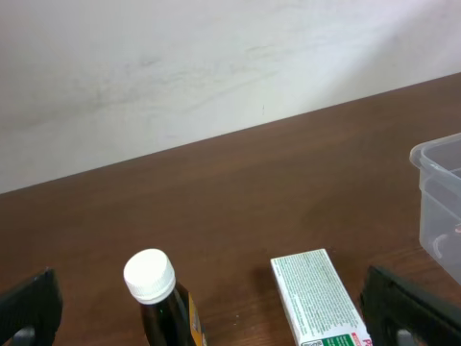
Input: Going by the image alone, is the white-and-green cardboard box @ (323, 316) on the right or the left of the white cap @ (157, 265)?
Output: right
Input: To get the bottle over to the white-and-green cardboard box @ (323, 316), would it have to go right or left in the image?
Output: right
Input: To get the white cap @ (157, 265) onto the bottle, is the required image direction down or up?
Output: down
